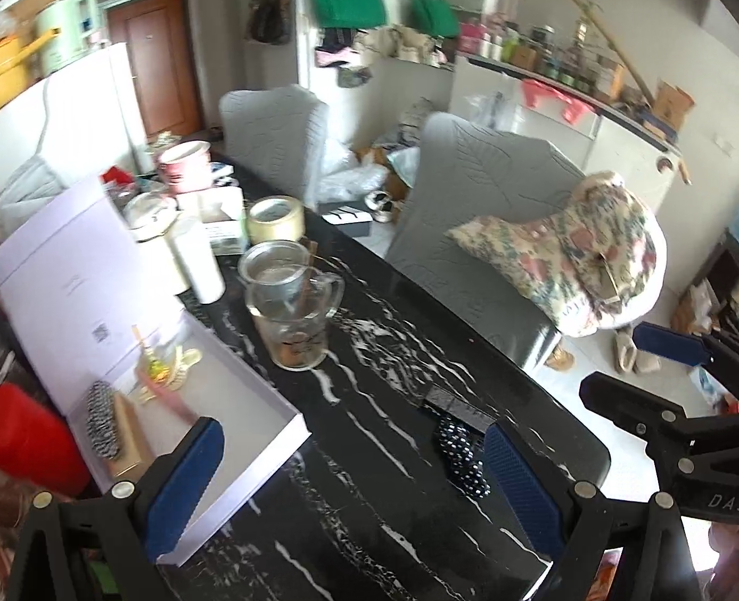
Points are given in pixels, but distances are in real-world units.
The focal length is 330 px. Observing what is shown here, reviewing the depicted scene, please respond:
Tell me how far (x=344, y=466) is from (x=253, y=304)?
0.197m

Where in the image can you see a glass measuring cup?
(292, 313)

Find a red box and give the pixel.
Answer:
(28, 438)

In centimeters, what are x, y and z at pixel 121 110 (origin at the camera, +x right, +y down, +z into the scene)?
(-70.5, -58.3, 62.7)

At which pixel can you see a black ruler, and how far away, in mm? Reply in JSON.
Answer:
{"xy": [459, 408], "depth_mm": 350}

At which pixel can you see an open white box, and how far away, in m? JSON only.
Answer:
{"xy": [257, 408], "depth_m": 0.352}

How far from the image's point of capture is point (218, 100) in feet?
8.899

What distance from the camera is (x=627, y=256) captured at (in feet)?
1.174

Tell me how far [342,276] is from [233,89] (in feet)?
10.225

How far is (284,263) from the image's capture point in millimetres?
498

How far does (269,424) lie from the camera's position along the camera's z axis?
0.340m

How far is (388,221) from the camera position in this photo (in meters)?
1.847

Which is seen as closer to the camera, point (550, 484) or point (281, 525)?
point (550, 484)

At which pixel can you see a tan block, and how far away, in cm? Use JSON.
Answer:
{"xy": [131, 440], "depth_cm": 25.5}

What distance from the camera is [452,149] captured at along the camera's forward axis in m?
0.564

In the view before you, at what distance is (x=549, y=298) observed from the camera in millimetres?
443

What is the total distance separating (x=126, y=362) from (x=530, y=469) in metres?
0.429

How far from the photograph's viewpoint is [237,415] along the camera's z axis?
1.124ft

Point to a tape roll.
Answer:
(276, 219)

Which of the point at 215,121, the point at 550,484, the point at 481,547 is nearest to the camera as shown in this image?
the point at 550,484

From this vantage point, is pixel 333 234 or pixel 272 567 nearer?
pixel 272 567

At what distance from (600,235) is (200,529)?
0.615 metres

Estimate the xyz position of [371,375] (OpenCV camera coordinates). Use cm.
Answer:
(0.3, 9.2, 39.7)
